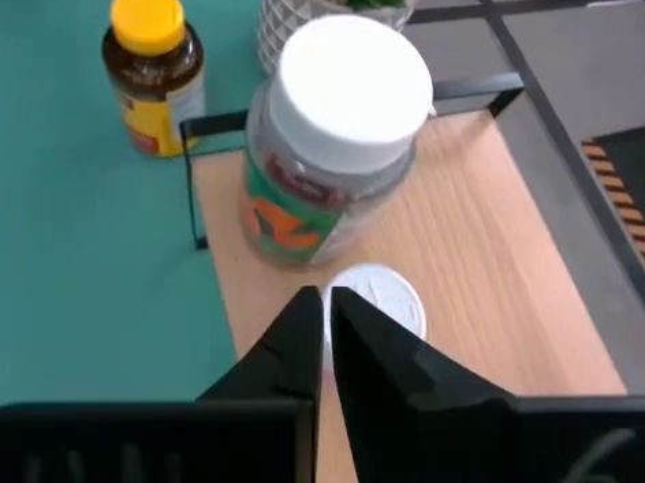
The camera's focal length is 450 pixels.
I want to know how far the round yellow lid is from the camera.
0.291 m.
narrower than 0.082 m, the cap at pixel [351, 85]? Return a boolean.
True
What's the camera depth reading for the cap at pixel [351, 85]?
0.136 m.
